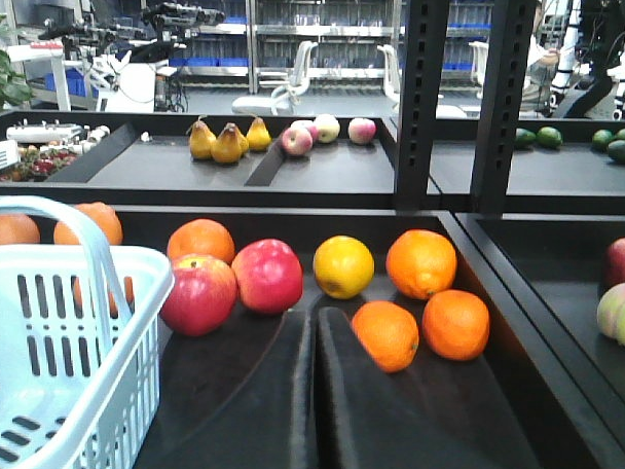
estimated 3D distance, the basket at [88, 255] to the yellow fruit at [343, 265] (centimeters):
40
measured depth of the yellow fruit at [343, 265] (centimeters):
68
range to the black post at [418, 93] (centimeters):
77
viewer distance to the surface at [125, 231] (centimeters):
83
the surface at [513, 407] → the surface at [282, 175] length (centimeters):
81
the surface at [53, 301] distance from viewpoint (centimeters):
49
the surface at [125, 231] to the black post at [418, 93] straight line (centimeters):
51
